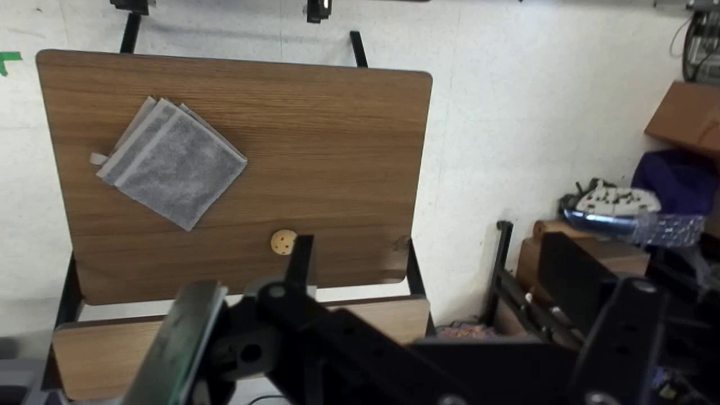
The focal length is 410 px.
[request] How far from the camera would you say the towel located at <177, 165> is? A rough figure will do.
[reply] Roughly 68 centimetres.
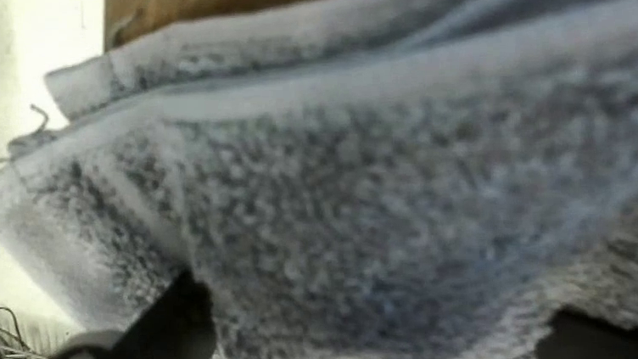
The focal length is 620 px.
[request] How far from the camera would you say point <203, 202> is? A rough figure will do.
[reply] Roughly 12 centimetres.
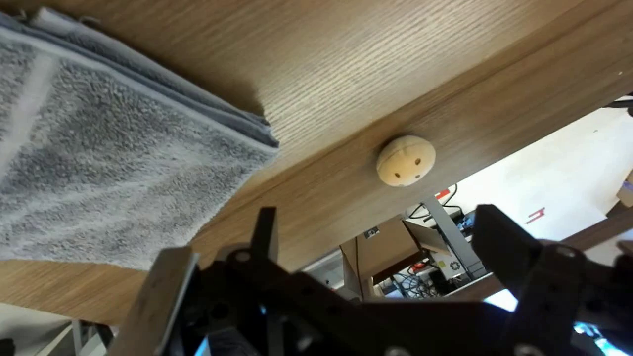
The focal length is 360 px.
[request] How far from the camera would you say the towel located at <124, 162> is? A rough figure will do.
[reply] Roughly 21 centimetres.
